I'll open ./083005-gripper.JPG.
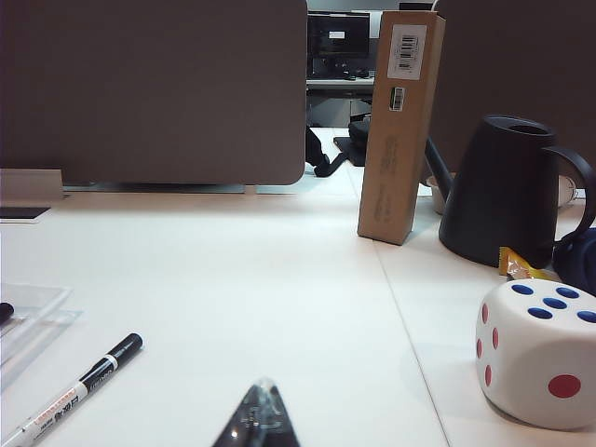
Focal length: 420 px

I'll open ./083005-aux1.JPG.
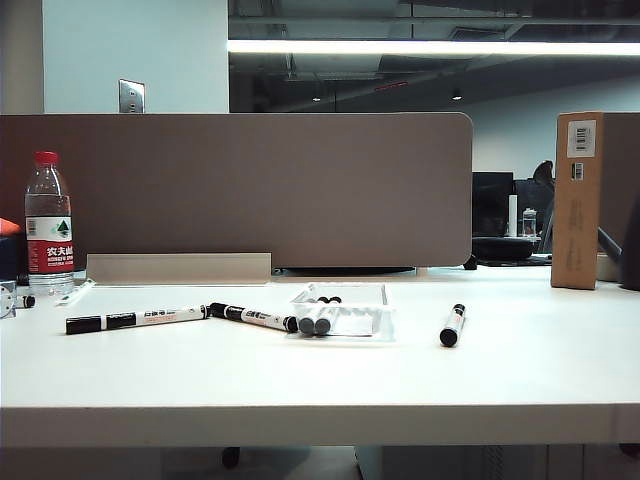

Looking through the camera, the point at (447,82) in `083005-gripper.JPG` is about 690 mm away.
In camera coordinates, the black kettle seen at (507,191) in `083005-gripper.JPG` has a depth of 513 mm.
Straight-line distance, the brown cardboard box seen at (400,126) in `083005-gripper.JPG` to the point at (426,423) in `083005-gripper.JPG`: 358 mm.
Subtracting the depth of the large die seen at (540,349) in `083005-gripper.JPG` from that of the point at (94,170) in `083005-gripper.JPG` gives 469 mm.
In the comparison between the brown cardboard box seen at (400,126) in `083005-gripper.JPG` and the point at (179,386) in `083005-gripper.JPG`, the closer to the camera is the point at (179,386) in `083005-gripper.JPG`.
